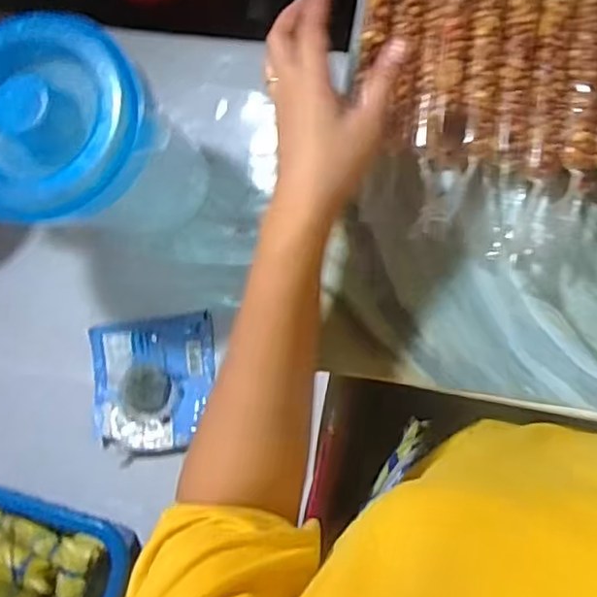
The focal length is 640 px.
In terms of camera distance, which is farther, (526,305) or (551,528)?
(526,305)

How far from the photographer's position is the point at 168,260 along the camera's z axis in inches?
29.38

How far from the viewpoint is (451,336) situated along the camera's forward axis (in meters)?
0.471

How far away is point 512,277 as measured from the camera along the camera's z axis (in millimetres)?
463

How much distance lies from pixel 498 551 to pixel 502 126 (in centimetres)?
28.7

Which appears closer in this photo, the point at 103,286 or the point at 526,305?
the point at 526,305

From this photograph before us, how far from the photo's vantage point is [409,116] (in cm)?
47.1

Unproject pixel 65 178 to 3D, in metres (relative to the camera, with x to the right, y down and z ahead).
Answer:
(-0.181, -0.098, 0.516)

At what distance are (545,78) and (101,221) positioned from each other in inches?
19.78

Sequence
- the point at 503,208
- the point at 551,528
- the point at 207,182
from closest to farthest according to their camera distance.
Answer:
1. the point at 551,528
2. the point at 503,208
3. the point at 207,182

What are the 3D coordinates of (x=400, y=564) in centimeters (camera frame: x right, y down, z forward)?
(4.7, 11.5, 29.1)

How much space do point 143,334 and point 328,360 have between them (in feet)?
0.978

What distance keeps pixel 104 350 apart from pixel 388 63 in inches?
18.51

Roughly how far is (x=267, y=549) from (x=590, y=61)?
0.389 meters

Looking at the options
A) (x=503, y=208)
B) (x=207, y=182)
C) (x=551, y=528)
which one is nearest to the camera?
(x=551, y=528)

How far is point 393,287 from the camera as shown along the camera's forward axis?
484 mm

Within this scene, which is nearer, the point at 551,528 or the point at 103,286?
the point at 551,528

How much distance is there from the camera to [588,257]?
1.485 ft

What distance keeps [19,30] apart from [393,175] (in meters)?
0.326

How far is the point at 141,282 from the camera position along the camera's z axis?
75.2 centimetres

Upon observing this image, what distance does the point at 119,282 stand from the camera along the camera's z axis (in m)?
0.755

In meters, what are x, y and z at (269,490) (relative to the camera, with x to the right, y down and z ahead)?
(-0.016, 0.119, 0.423)

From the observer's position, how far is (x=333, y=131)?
1.266 feet
